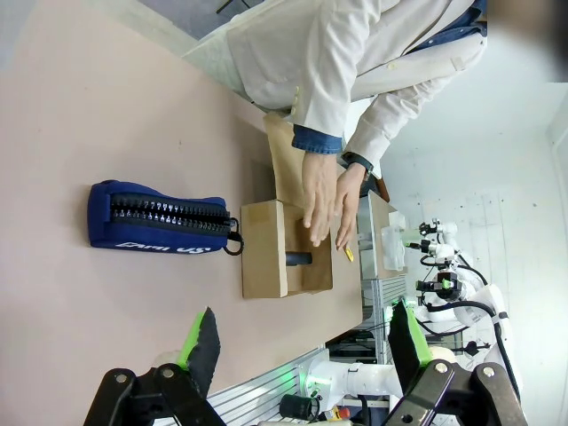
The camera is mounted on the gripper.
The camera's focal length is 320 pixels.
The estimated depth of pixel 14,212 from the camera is 0.27 metres.
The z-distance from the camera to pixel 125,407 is 0.08 metres.
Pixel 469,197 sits 2.95 metres from the camera.
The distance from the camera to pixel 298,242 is 0.81 metres.
